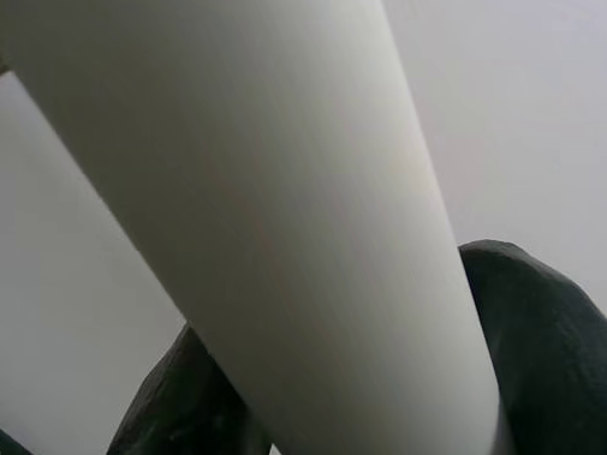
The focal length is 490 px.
[request] From where this photo was taken, how far away is the spot at pixel (474, 381)? In centimetres, please.
[reply] Around 6.0 centimeters.
[request] i need the depth for the spot at pixel (474, 402)
In centimetres, please.
[reply] Around 6.0 centimeters.
[request] Could you estimate how far the spot at pixel (374, 335) is from the camera? In centimetres, please.
[reply] Around 5.4 centimeters.
[request] Can you tell how far the spot at pixel (45, 28) is from the camera? In centimetres, please.
[reply] Around 5.1 centimeters.
[request] Tell me the distance from the viewpoint to the spot at pixel (442, 262). In centimetres, please.
[reply] Around 5.8 centimeters.
[request] Let me know the depth of the spot at pixel (386, 436). In centimetres, please.
[reply] Around 5.7 centimeters.
